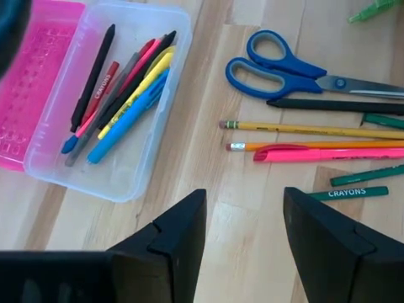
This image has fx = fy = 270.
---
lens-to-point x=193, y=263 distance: 8 centimetres
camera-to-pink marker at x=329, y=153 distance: 25 centimetres
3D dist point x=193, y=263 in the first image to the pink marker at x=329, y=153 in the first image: 21 centimetres
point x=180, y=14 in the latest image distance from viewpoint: 30 centimetres
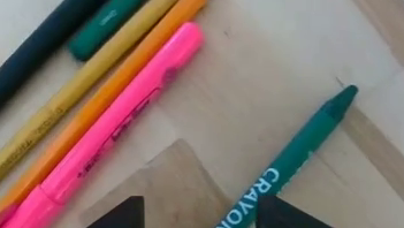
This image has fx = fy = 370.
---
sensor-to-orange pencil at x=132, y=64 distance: 13 centimetres
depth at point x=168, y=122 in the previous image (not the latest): 31 centimetres
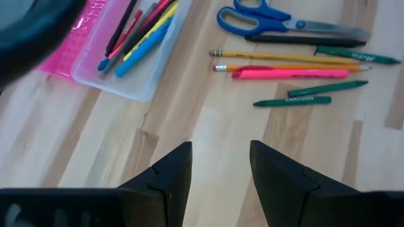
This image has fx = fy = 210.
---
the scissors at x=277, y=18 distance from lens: 28 centimetres
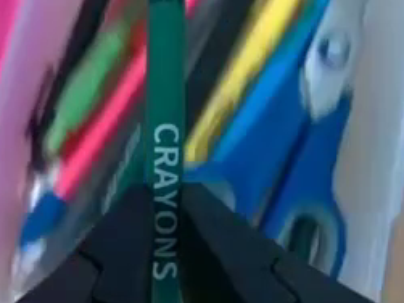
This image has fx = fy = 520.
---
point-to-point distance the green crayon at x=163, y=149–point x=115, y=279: 4 centimetres
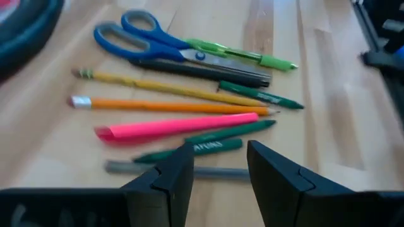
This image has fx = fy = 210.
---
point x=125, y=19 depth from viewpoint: 24 centimetres
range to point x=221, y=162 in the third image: 25 centimetres
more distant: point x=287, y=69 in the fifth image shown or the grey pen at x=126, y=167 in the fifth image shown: point x=287, y=69 in the fifth image shown
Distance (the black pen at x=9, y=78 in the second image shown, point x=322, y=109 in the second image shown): 11 centimetres
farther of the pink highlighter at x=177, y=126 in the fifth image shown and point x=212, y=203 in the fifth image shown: the pink highlighter at x=177, y=126 in the fifth image shown
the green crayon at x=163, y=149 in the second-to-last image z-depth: 10 centimetres
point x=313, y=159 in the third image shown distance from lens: 23 centimetres
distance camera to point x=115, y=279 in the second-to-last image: 7 centimetres
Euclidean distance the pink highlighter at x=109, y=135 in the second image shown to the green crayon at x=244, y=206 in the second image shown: 5 centimetres
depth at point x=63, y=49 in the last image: 21 centimetres
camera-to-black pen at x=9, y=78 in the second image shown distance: 13 centimetres
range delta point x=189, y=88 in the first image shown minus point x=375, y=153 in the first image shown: 8 centimetres
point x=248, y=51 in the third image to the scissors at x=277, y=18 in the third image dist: 6 centimetres
